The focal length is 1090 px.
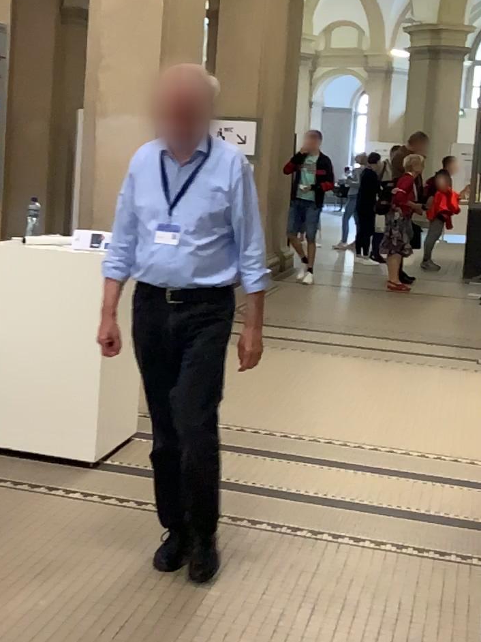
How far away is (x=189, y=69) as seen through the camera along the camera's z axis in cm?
366

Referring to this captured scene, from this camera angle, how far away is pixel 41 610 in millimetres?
3495

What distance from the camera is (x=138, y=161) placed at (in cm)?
388

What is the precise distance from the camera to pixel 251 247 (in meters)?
3.90

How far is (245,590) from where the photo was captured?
3.81 m

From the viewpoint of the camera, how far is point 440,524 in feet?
15.3

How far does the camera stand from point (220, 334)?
3.81 meters

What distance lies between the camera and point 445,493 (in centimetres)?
497

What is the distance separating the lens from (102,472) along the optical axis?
16.2ft
